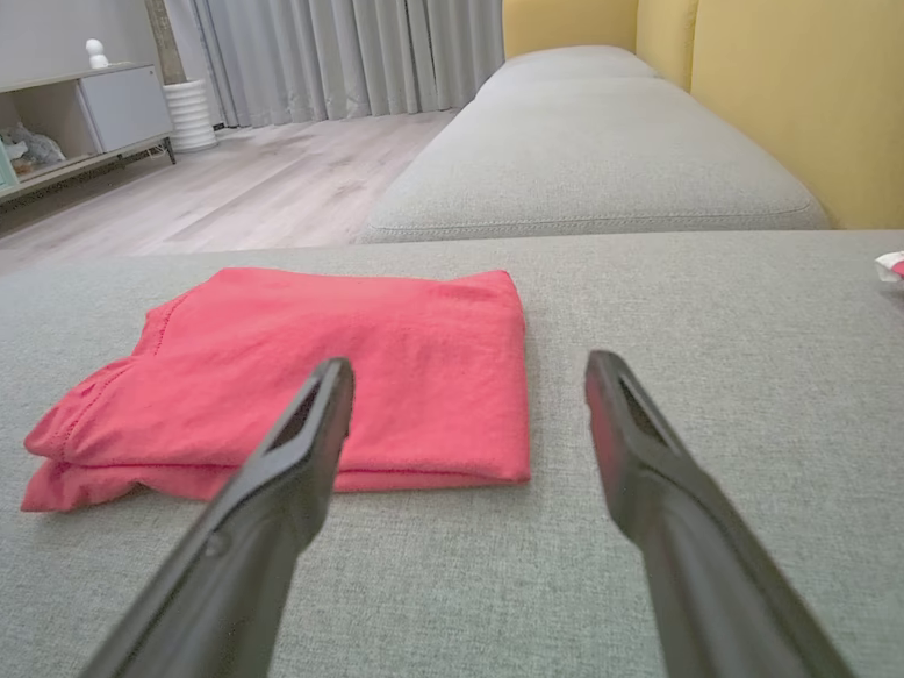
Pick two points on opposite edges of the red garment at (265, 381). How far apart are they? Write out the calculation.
True span ≈ 20.7 cm
Endpoints: (68, 394), (524, 366)
Apparent span = √((524 − 68)² + (394 − 366)²) = 457 px
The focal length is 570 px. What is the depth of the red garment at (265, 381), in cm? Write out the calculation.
Depth = focal length × true span ÷ apparent span = 570 × 20.7 ÷ 457 = 25.8 cm
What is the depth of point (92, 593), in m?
0.210
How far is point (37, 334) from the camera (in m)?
0.397
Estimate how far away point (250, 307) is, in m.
0.296
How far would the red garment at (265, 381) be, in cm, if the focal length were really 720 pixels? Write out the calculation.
Depth = focal length × true span ÷ apparent span = 720 × 20.7 ÷ 457 = 32.6 cm
